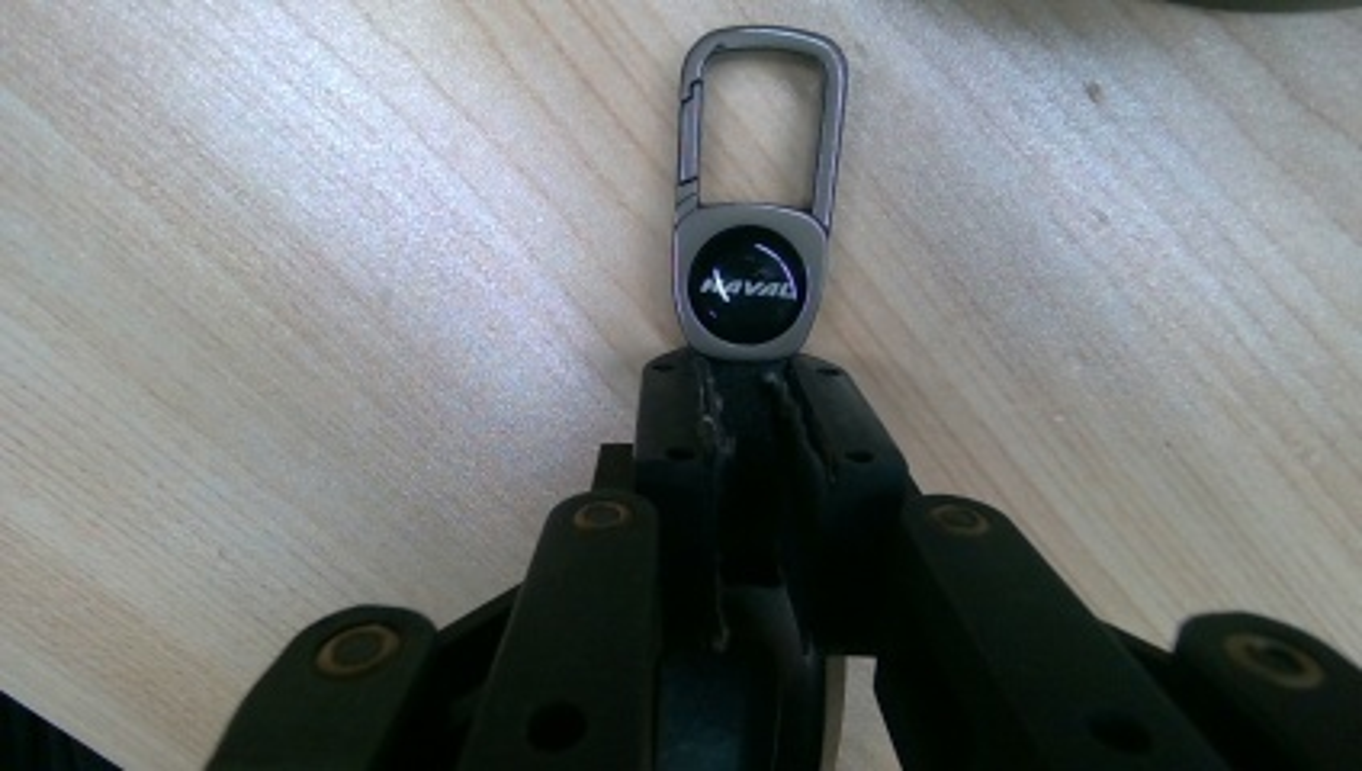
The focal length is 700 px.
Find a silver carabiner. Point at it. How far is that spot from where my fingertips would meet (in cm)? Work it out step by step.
Where the fingertips would meet: at (735, 425), depth ≈ 11.2 cm
Silver carabiner: at (750, 248), depth ≈ 7.8 cm
Forward = object depth - fingertip depth = 7.8 - 11.2 = -3.4 cm
Right of the fingertips ≈ -0.1 cm
Down from the fingertips ≈ -2.2 cm
Total distance = √(forward² + right² + down²) = √((-3.4)² + (-0.1)² + (-2.2)²) = 4.1 cm
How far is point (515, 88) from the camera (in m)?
0.094
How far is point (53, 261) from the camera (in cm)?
10.2
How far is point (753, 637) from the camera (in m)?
0.080
